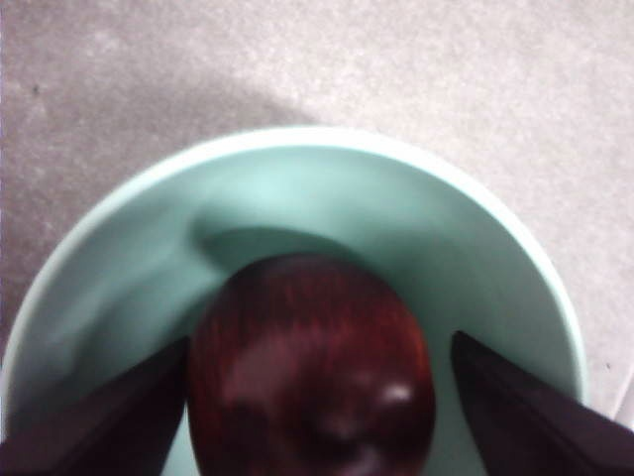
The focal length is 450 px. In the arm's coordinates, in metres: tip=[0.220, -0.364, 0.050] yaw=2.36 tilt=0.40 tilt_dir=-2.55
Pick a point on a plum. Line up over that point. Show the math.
Plum: at (312, 368)
Going straight down, the gripper lands at: (328, 346)
Gap right in the image ~ -0.006 m
Gap up in the image ~ 0.004 m
Image right, in the arm's axes = (cos(yaw), sin(yaw)) = (cos(2.36), sin(2.36)) = (-0.710, 0.704)
Image up, in the arm's axes = (-sin(yaw), cos(yaw)) = (-0.704, -0.710)
Move = gap right * image right + gap up * image up = -0.006 * (-0.710, 0.704) + 0.004 * (-0.704, -0.710) = (0.001, -0.007) m
Target = tip + move = (0.220, -0.364) + (0.001, -0.007) = (0.221, -0.371) m
Length of the move = sqrt(0.001**2 + (-0.007)**2) = 0.007 m
Lined up before moving (within 0.02 m)? 0.007 < 0.02, so yes
